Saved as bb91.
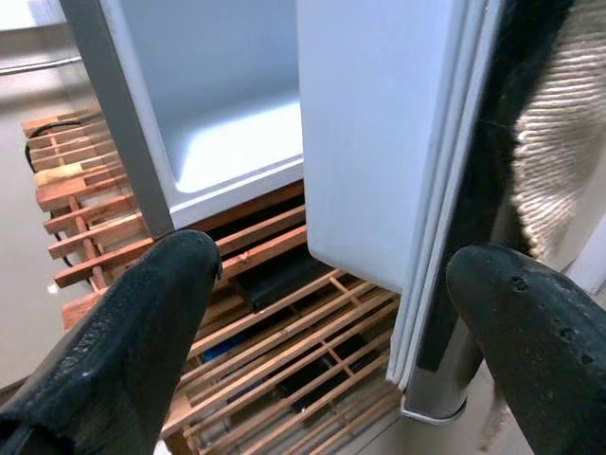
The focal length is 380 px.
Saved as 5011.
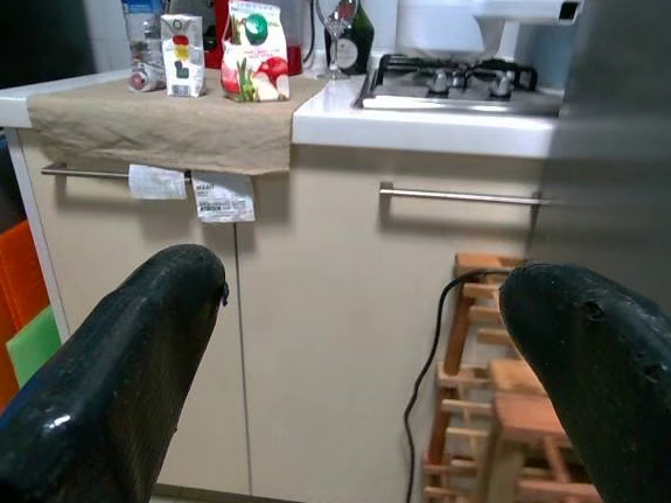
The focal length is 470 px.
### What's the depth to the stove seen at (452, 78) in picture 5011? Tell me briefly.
The stove seen at (452, 78) in picture 5011 sits about 64.4 centimeters away.

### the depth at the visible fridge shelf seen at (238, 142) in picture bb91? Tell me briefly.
Somewhere near 42.9 centimeters.

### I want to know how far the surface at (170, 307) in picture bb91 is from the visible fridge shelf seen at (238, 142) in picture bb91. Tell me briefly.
Straight line: 37.4 centimeters.

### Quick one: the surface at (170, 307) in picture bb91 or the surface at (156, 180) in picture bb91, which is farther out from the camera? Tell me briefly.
The surface at (156, 180) in picture bb91 is farther.

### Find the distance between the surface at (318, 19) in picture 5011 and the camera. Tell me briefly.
Looks like 90.7 centimeters.

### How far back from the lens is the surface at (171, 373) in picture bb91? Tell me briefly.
Depth: 7.6 centimeters.

